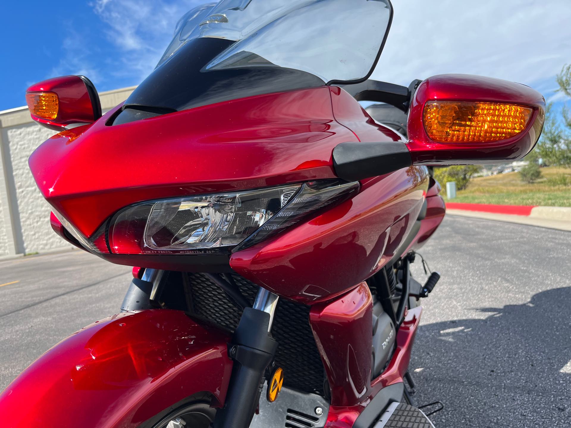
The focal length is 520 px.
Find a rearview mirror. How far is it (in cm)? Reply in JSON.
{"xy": [453, 127], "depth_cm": 68.8}
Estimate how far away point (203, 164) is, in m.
0.68
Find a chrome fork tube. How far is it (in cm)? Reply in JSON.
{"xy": [266, 303], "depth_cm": 78.0}
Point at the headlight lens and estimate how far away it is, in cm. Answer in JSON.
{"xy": [218, 219], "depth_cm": 71.9}
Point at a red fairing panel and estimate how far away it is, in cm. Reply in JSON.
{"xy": [189, 155], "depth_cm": 68.1}
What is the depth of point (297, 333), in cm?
95.2
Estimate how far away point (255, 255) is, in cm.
69.9
